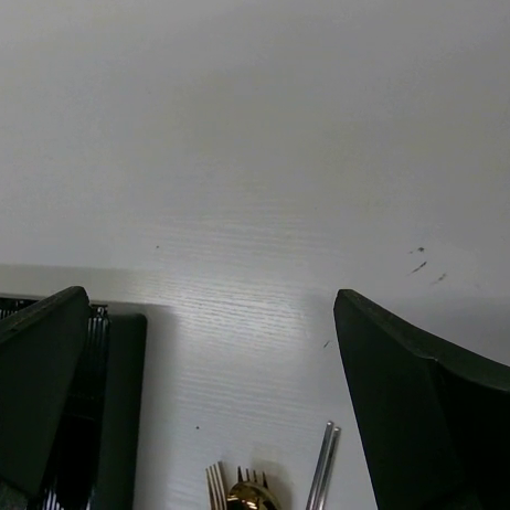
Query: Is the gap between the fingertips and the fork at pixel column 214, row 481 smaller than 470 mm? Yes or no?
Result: Yes
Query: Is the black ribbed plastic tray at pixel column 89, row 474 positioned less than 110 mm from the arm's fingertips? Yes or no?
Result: No
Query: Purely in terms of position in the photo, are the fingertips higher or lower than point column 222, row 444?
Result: Higher
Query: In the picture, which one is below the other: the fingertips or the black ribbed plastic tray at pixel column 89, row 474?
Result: The black ribbed plastic tray at pixel column 89, row 474
